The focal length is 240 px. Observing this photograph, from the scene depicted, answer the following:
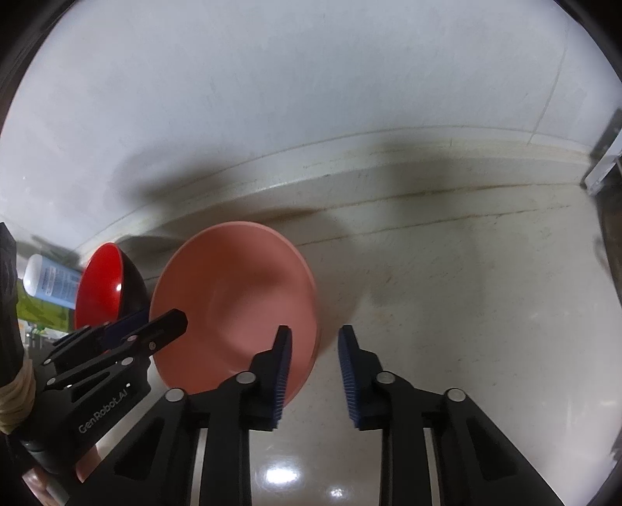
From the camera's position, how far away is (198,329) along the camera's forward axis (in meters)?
0.161

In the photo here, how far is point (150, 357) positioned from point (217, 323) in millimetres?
105

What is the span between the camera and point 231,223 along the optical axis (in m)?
0.146

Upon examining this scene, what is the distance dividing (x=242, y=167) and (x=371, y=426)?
169 millimetres

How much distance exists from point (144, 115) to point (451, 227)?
0.230 meters

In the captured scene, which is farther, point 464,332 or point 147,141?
point 464,332

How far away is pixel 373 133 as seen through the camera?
139mm

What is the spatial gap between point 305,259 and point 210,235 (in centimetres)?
7.4

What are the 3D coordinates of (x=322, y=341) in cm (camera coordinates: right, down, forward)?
(0.5, 5.2, 16.2)

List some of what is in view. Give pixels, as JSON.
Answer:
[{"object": "red bowl", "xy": [101, 288]}]

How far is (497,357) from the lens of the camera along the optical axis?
0.421 ft

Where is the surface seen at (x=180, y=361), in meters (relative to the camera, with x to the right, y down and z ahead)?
(-0.093, 0.065, 0.138)

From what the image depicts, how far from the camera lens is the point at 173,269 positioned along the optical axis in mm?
150

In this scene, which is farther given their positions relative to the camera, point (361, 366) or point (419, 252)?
point (419, 252)

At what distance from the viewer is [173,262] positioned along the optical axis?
14.9cm

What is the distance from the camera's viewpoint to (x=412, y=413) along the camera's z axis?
6.1 centimetres

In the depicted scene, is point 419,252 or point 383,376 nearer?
point 383,376

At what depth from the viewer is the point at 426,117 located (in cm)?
12.3
